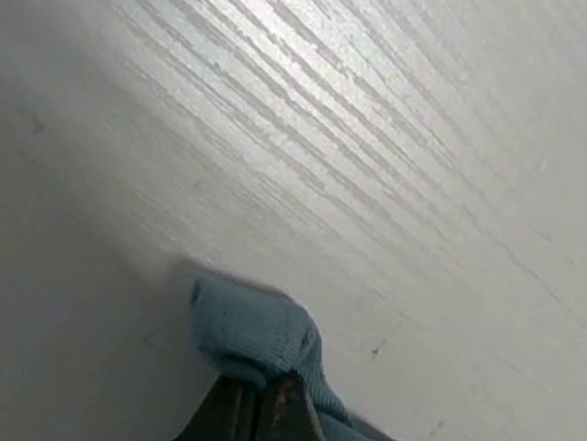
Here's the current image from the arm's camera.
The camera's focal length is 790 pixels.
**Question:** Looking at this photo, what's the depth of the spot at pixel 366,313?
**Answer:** 15.0 cm.

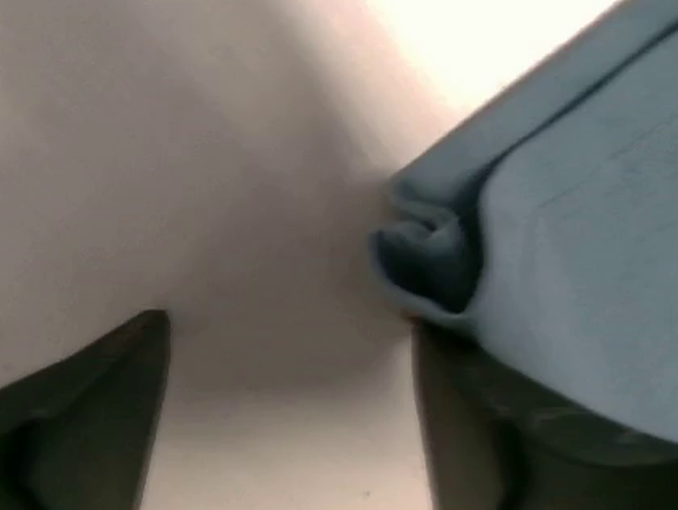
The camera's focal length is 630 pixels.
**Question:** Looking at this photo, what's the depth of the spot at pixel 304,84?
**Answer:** 12.3 cm.

